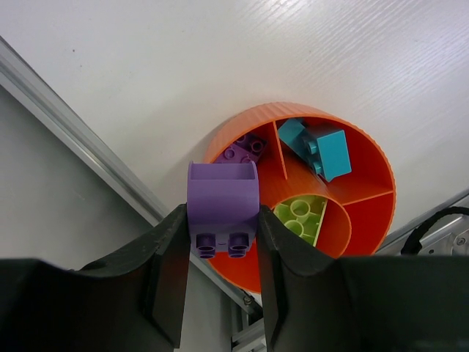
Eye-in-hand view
How far ahead, along the approach direction, is the partitioned orange bowl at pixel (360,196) from the gripper fingers? I need it in mm. Format: JSON -> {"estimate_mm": 38}
hand lined up w/ the partitioned orange bowl to within 51 mm? Format: JSON -> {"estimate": false}
Give the depth of the purple lego at pixel (222,190) relative to the camera. I need it in mm. Format: JSON -> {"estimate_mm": 131}
